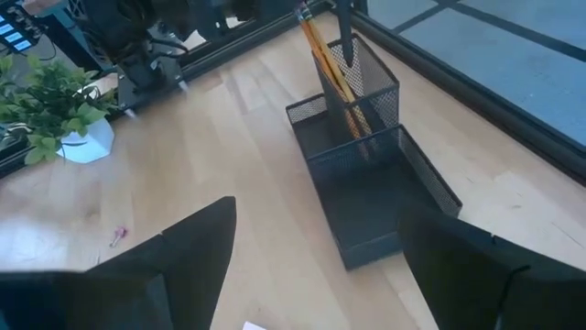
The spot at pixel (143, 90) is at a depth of 21 inches.
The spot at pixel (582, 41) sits 59 inches from the camera.
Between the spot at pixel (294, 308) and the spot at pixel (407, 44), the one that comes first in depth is the spot at pixel (294, 308).
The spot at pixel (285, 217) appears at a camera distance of 13 inches.
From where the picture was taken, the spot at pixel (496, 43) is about 66 inches away.
